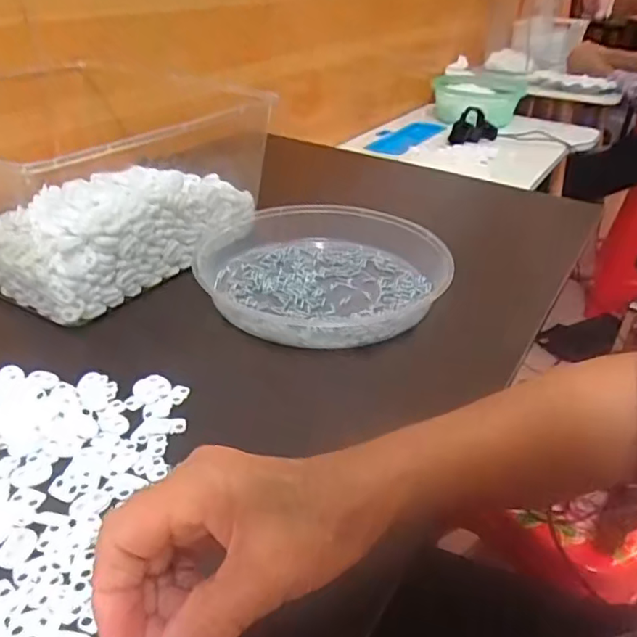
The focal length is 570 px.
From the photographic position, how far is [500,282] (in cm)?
104.1

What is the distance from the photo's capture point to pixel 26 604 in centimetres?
27.5

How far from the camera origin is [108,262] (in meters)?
0.486

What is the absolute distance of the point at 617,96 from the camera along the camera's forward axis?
5.512 ft

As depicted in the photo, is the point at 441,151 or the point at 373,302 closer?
the point at 373,302

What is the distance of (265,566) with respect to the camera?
7.99 inches

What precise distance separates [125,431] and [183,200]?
0.237 meters

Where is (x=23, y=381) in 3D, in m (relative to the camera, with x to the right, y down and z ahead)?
(-0.212, 0.045, 0.414)

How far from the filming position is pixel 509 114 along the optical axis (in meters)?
1.513

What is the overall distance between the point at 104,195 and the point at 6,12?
0.312 meters

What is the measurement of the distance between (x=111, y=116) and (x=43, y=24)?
0.435ft

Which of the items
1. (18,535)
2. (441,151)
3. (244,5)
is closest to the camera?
(18,535)

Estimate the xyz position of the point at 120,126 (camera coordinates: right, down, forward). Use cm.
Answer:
(-27.6, -26.6, 81.4)

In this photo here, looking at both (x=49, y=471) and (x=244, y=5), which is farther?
(x=244, y=5)

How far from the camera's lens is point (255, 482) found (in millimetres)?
213

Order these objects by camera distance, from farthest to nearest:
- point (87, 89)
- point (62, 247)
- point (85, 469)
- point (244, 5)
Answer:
point (244, 5), point (87, 89), point (62, 247), point (85, 469)

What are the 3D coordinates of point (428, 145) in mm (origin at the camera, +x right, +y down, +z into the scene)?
(274, -429, 1443)

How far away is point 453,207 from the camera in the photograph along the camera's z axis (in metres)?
0.910

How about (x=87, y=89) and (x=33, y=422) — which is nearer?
(x=33, y=422)

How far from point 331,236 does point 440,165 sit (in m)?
0.749

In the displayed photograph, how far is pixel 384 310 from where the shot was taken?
20.10 inches

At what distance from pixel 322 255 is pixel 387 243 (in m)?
0.075

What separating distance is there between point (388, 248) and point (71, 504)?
0.414 metres
